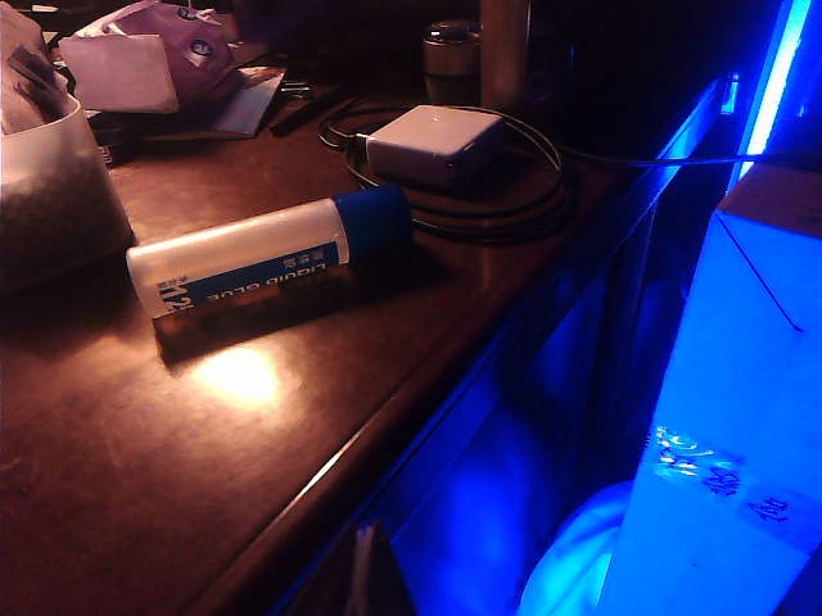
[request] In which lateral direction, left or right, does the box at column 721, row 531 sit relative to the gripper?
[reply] Right.
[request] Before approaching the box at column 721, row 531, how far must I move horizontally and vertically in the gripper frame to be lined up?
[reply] Right by 21.2 cm; down by 26.1 cm.
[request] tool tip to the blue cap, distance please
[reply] 24.6 cm.
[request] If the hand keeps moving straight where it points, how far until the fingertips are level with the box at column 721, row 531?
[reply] 20.4 cm.
